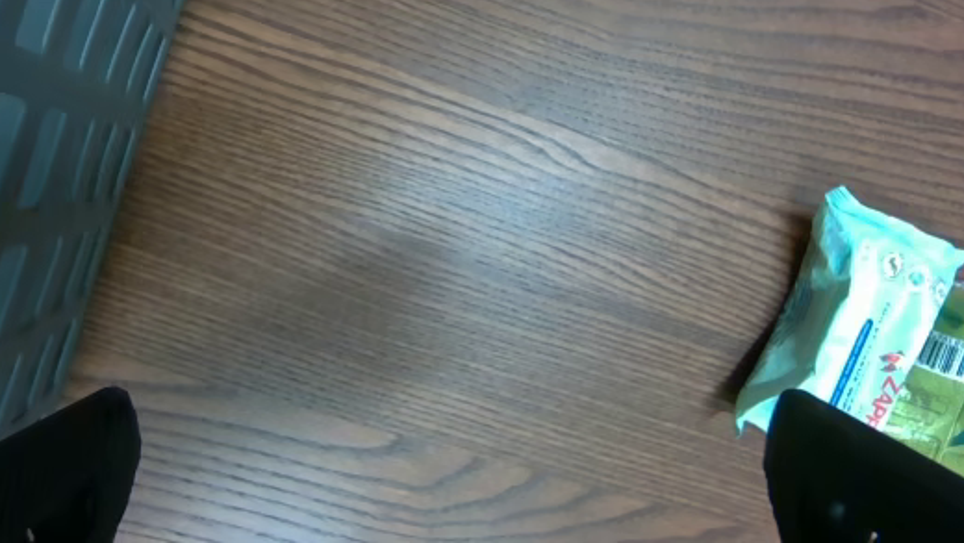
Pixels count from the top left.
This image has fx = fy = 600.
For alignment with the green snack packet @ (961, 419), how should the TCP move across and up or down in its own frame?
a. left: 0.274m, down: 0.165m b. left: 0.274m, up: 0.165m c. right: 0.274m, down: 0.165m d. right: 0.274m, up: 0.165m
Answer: c.
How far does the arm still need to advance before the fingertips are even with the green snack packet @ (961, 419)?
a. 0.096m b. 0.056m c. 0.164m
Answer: c.
